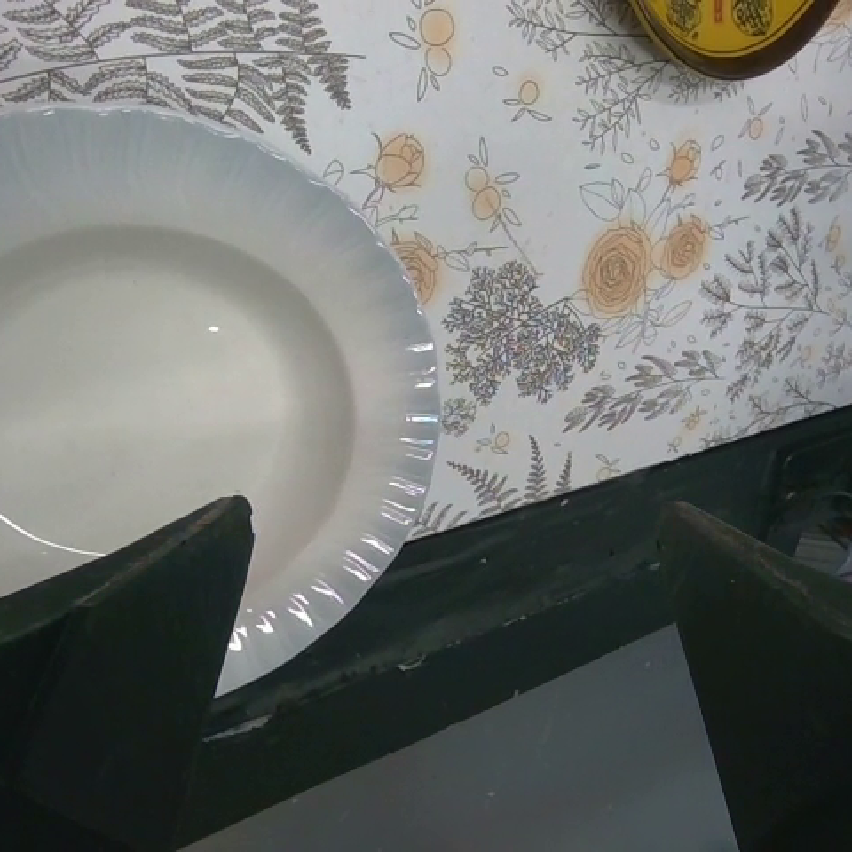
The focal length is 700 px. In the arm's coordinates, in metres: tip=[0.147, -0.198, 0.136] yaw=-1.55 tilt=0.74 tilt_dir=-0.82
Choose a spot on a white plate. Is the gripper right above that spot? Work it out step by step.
White plate: pixel (160, 323)
Spot straight below the gripper: (264, 370)
Offset right in the picture ≈ -0.032 m
Offset up in the picture ≈ 0.021 m
Picture right, in the arm's axes = (cos(yaw), sin(yaw)) = (cos(-1.55), sin(-1.55)) = (0.021, -1.000)
Picture up, in the arm's axes = (-sin(yaw), cos(yaw)) = (1.000, 0.021)
Move = offset right × picture right + offset up × picture up = -0.032 × (0.021, -1.000) + 0.021 × (1.000, 0.021) = (0.020, 0.032) m
New position = tip + move = (0.147, -0.198) + (0.020, 0.032) = (0.167, -0.166) m
Distance to move = √(0.020² + 0.032²) = 0.038 m
Lined up (within 0.02 m)? 0.038 ≥ 0.02, so no
